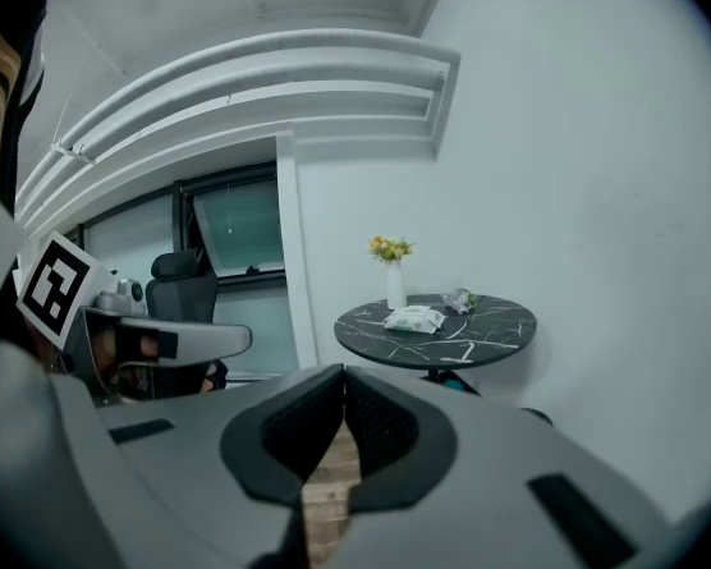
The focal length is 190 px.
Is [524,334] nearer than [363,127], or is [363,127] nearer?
[524,334]

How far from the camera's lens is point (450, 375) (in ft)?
3.94

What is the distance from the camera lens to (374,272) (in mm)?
1166

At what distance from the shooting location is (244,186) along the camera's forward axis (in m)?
1.34

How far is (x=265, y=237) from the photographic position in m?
1.49

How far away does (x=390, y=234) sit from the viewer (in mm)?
1153

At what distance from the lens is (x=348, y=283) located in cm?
115.4

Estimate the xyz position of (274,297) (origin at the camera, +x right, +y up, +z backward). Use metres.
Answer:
(-0.630, -0.103, -1.431)

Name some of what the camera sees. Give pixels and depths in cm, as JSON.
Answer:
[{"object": "round table", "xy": [492, 320], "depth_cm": 60.2}]

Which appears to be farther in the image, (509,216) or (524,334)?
(509,216)

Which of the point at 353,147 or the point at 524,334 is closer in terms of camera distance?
the point at 524,334

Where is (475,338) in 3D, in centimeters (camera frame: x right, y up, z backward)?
(34.8, -15.9, -50.7)

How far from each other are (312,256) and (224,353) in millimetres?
1020

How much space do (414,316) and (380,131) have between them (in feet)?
3.99

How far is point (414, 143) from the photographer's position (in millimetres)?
1112

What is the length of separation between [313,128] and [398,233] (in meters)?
0.88

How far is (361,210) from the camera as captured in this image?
111.6cm

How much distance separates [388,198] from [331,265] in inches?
21.40
